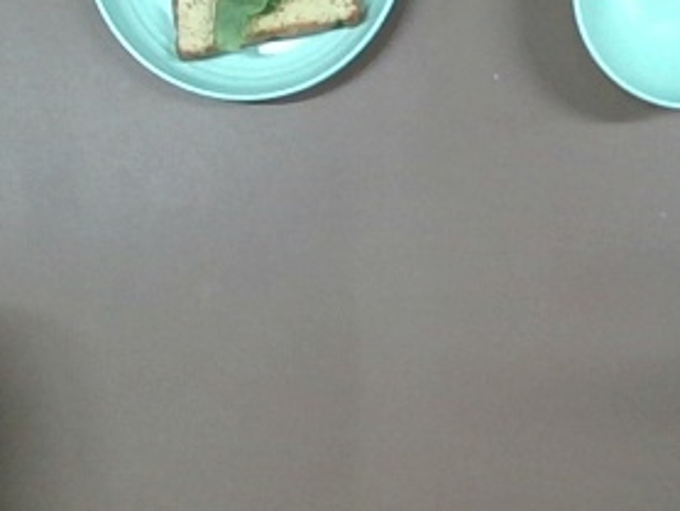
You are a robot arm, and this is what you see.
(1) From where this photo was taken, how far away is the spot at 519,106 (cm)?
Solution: Around 58.7 centimeters
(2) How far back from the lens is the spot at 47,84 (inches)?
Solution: Around 24.4 inches
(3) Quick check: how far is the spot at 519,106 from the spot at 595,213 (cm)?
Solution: Around 8.3 centimeters
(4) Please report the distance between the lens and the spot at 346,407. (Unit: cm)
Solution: Around 61.6 centimeters
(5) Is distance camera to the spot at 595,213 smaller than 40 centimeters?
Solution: No
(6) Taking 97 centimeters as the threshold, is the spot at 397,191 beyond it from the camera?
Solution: No
